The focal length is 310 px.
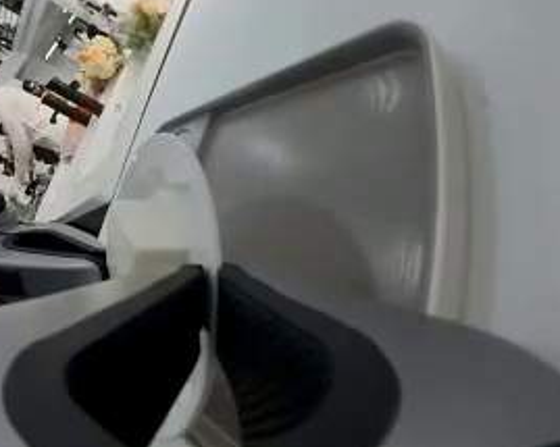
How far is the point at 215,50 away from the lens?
37.1 centimetres

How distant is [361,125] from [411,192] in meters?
0.05

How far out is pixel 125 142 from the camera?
0.51m

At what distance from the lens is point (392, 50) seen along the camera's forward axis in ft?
0.51

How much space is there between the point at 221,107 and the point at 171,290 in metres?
0.20

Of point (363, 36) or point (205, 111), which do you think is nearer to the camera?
point (363, 36)

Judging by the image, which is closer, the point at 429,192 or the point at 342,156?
the point at 429,192

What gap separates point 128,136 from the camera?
0.51 meters

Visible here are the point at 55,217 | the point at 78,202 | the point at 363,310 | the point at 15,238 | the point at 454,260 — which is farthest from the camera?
the point at 55,217

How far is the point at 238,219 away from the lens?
214mm

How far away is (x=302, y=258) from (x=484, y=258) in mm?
83

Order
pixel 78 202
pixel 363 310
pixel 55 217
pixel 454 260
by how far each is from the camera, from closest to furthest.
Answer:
1. pixel 363 310
2. pixel 454 260
3. pixel 78 202
4. pixel 55 217

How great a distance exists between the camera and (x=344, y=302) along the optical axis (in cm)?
9.3

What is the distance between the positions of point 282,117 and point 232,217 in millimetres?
78

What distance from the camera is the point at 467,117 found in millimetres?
128

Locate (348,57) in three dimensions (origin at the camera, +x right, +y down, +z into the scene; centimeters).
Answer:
(4.5, -9.5, 17.1)

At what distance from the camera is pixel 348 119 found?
170 mm

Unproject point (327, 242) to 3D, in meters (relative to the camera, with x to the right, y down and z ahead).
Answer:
(0.023, 0.009, 0.160)

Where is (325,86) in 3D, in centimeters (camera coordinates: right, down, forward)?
(3.2, -8.5, 18.9)

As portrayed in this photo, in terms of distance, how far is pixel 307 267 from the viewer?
0.17m

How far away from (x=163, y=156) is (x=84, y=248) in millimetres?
135

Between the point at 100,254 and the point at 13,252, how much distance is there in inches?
2.58

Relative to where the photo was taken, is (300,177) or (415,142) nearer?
(415,142)
